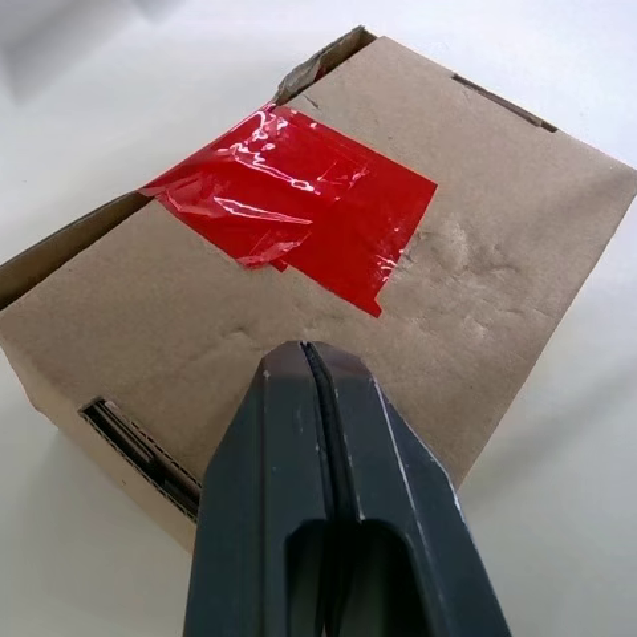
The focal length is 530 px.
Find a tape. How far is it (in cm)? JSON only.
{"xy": [296, 199], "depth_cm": 12.5}
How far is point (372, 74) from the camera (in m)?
0.153
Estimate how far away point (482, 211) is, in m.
0.131
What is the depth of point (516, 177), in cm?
13.7
